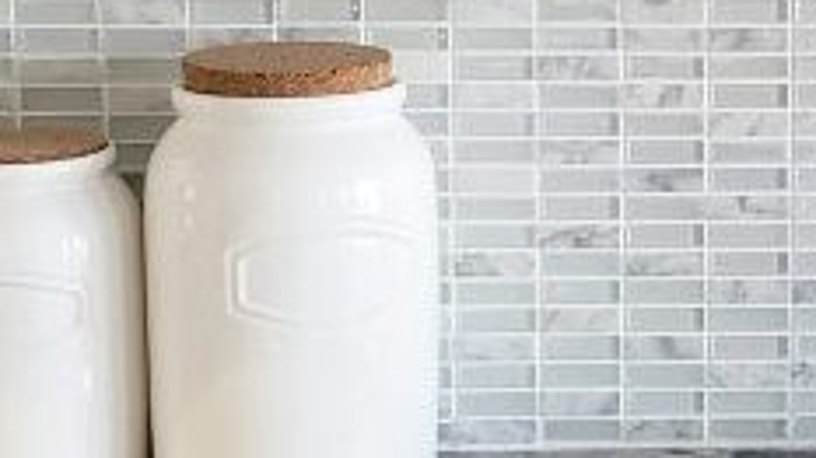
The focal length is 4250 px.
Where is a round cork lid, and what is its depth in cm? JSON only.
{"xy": [288, 68], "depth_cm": 230.5}
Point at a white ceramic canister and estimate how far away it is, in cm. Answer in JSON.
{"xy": [292, 288], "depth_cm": 231.0}
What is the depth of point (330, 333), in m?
2.321
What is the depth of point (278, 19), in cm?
243.0
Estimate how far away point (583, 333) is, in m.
2.471
